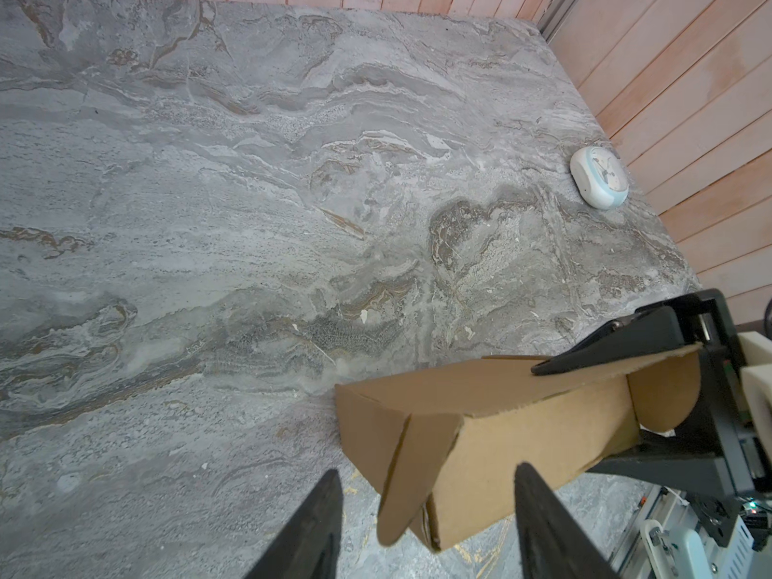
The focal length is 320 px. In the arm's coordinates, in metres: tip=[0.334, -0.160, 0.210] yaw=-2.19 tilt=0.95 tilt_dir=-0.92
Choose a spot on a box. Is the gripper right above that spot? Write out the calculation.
Box: at (442, 429)
Where the gripper would land: (329, 468)
Gap right in the image ~ 0.010 m
Gap up in the image ~ 0.015 m
Image right, in the arm's axes = (cos(yaw), sin(yaw)) = (cos(-2.19), sin(-2.19)) = (-0.580, -0.814)
Image up, in the arm's axes = (-sin(yaw), cos(yaw)) = (0.814, -0.580)
Move = gap right * image right + gap up * image up = 0.010 * (-0.580, -0.814) + 0.015 * (0.814, -0.580) = (0.006, -0.017) m
Goal = tip + move = (0.334, -0.160) + (0.006, -0.017) = (0.340, -0.177) m
Length of the move = sqrt(0.006**2 + (-0.017)**2) = 0.018 m
Lined up (within 0.02 m)? 0.018 < 0.02, so yes
